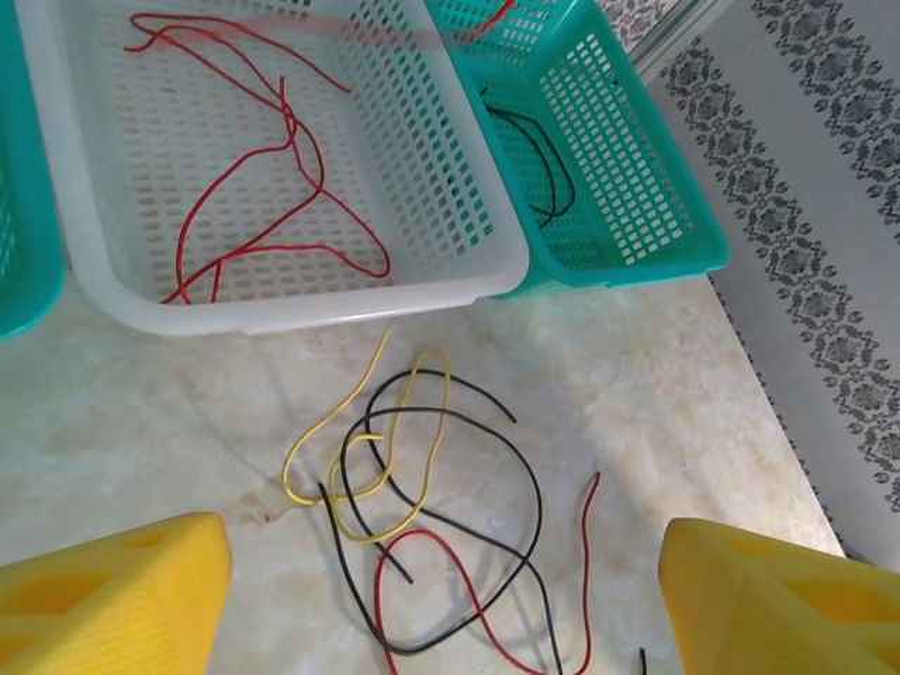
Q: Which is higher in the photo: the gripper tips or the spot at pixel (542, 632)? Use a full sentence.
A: The gripper tips are higher in the photo.
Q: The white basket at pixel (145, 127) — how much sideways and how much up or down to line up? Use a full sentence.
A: The horizontal and vertical correction to target the white basket is 20.8 cm to the left and 3.9 cm up.
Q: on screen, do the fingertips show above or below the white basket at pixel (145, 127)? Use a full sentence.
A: In the shot, the fingertips are below the white basket at pixel (145, 127).
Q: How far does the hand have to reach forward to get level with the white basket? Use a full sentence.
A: The axial distance from the jaws to the white basket is 33.6 cm.
